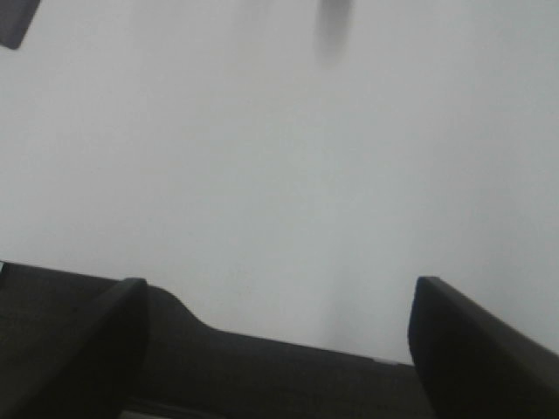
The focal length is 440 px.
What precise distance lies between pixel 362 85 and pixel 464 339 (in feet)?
1.10

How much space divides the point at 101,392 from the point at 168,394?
0.26 meters

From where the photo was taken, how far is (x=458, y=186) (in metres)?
0.37

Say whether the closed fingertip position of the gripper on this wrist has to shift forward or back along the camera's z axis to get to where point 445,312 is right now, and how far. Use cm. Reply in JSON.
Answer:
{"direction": "back", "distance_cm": 2.0}

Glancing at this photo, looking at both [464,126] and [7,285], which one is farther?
[464,126]

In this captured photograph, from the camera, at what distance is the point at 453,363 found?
0.319 feet

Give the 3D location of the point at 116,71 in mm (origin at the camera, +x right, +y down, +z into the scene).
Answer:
(-152, -115, 410)

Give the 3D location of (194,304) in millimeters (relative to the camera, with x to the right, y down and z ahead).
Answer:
(-66, 85, 339)

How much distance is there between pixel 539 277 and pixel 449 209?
8.2cm

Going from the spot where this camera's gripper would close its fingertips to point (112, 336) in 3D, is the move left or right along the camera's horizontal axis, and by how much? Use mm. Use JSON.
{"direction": "left", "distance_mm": 36}

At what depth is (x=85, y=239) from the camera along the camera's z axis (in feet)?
1.17

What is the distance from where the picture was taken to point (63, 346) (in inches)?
3.19

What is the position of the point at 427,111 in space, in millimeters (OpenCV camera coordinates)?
(132, -74, 391)

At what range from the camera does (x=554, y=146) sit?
1.240ft

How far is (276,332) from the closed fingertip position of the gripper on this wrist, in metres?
0.22

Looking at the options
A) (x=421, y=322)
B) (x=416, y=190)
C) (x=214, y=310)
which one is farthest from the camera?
(x=416, y=190)

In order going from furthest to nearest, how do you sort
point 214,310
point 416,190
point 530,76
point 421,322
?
point 530,76
point 416,190
point 214,310
point 421,322

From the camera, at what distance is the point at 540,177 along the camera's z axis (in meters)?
0.37

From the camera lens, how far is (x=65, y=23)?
429 mm

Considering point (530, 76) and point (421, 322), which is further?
point (530, 76)

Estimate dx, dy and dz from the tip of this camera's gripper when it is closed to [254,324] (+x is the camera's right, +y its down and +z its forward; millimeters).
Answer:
(-19, 68, 213)

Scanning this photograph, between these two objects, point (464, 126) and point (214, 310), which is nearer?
point (214, 310)

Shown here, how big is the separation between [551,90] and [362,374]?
0.982ft

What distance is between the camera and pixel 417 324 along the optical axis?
0.12 meters

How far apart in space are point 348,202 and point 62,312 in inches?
9.56

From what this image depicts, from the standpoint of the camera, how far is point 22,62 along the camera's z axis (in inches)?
16.33

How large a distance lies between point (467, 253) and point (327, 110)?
0.17 m
